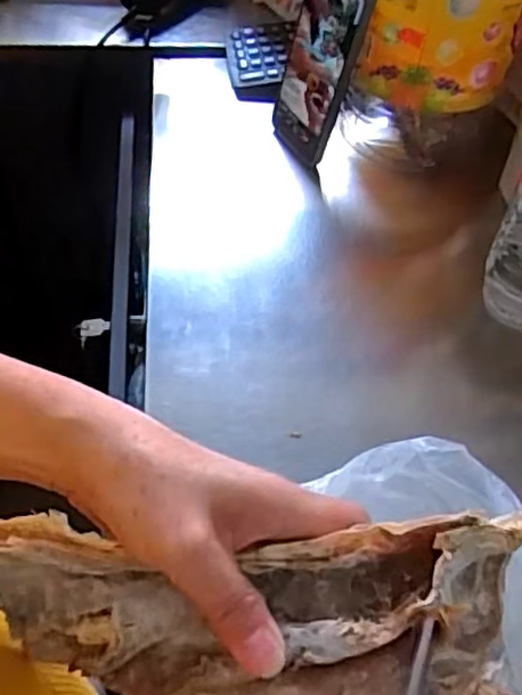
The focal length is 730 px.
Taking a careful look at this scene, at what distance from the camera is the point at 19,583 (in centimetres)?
30.2

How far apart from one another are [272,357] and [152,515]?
0.618m

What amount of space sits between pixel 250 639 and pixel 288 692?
3.0 centimetres

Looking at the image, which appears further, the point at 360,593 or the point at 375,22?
the point at 375,22

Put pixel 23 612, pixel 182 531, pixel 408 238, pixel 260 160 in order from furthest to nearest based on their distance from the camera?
pixel 260 160 > pixel 408 238 > pixel 23 612 > pixel 182 531

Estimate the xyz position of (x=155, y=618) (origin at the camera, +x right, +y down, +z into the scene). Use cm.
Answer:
(-4.1, 10.5, 29.4)

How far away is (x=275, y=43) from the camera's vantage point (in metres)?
0.708

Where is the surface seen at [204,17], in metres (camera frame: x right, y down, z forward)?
(-0.059, -0.346, 0.742)

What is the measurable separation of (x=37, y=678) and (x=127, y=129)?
1.783ft

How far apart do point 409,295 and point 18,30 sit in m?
0.533

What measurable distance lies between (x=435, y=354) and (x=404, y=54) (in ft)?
1.279

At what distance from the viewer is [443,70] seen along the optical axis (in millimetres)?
541

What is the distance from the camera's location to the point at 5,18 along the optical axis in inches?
30.92

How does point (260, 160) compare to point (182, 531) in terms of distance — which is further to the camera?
point (260, 160)

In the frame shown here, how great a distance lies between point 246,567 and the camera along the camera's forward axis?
0.295 metres

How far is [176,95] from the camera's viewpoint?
0.905m

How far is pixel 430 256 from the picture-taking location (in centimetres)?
78.2

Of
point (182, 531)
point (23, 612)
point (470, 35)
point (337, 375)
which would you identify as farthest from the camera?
point (337, 375)

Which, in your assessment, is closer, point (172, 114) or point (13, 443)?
point (13, 443)

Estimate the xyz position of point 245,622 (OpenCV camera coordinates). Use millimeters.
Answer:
(-6, 102, 281)

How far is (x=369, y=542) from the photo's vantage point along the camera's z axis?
30.0 cm

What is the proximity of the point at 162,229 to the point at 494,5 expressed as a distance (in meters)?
0.664

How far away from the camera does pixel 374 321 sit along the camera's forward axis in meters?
0.839
